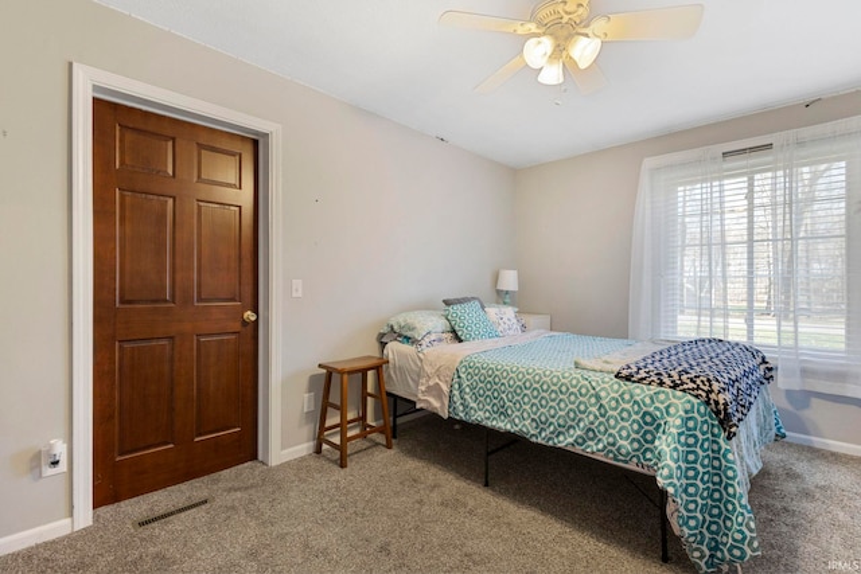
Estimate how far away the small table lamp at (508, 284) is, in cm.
418.4
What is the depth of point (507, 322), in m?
3.453
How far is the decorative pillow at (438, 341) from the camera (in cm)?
284.2
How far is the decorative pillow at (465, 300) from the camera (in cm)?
338.7
